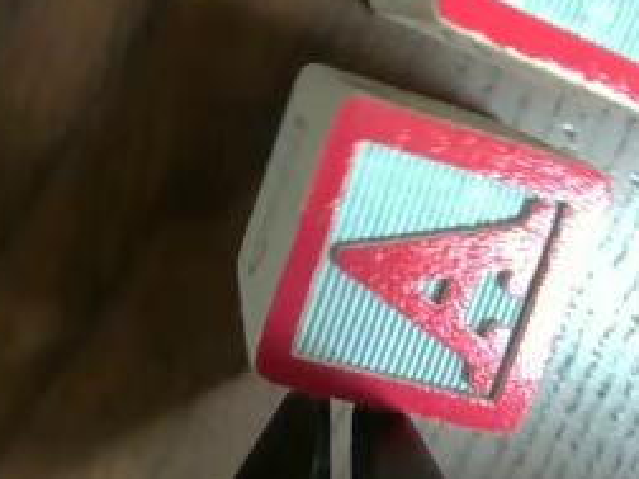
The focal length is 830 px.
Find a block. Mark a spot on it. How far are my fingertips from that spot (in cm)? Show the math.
Where the fingertips would meet: at (326, 431), depth ≈ 9.5 cm
Block: at (422, 236), depth ≈ 8.2 cm
Ahead = object depth - fingertip depth = 8.2 - 9.5 = -1.3 cm
Right of the fingertips ≈ 1.0 cm
Down from the fingertips ≈ -2.4 cm
Distance = √(ahead² + right² + down²) = √((-1.3)² + 1.0² + (-2.4)²) = 2.9 cm
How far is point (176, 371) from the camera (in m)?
0.111
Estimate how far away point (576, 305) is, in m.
0.119
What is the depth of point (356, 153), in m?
0.080
